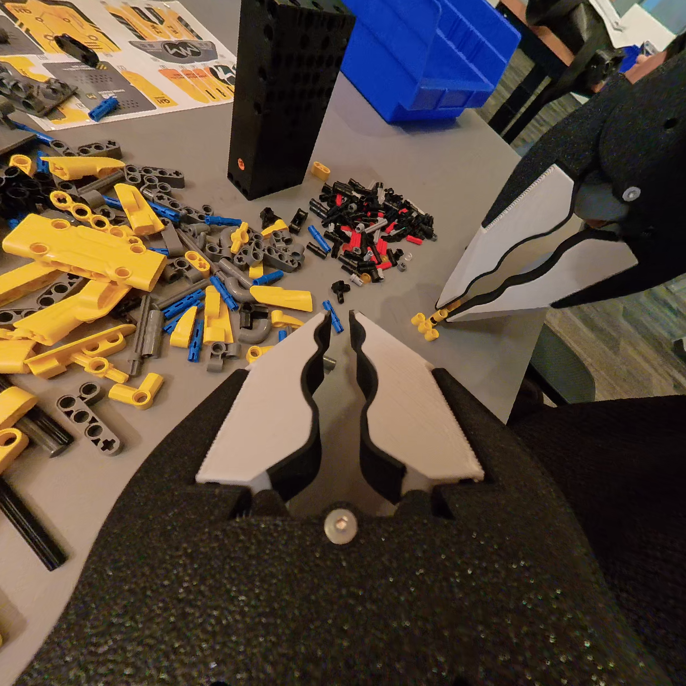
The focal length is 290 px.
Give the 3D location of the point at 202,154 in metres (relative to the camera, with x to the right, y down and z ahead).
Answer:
(-0.103, -0.138, 0.210)

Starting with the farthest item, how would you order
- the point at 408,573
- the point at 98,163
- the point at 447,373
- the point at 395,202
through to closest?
the point at 395,202 > the point at 98,163 > the point at 447,373 > the point at 408,573

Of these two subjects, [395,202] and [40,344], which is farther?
[395,202]

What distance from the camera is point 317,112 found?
0.620ft

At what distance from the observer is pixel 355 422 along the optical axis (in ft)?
0.563

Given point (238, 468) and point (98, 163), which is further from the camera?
point (98, 163)

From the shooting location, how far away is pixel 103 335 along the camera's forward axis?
129 mm

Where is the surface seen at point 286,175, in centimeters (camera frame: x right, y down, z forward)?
(-4.3, -12.6, 21.7)

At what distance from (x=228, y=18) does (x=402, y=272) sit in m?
0.333

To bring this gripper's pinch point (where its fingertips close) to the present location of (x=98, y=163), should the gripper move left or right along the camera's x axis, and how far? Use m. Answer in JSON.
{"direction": "left", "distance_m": 0.138}

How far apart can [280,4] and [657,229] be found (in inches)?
7.66

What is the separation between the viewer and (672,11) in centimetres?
381.5

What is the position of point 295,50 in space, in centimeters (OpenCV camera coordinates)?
(-2.4, -14.7, 14.5)

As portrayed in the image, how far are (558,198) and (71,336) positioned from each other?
242 mm

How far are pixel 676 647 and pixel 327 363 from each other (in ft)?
0.625

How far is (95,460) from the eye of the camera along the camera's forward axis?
0.387 ft

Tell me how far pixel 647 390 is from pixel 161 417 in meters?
2.612

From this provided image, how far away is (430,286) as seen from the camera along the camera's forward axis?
253 millimetres

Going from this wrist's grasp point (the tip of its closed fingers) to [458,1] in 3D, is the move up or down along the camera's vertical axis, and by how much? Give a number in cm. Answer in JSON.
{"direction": "up", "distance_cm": 45.3}

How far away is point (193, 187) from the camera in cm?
19.5

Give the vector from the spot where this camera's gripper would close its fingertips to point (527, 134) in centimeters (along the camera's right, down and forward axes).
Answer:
(191.4, -214.7, 283.2)

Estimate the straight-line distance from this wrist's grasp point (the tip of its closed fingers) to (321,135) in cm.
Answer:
23.0

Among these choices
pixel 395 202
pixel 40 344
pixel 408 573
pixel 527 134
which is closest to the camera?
pixel 408 573

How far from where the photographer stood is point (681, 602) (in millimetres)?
123

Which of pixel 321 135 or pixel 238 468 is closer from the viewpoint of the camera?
pixel 238 468

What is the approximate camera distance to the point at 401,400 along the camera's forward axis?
84 mm

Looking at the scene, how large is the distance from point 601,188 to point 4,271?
0.942 ft
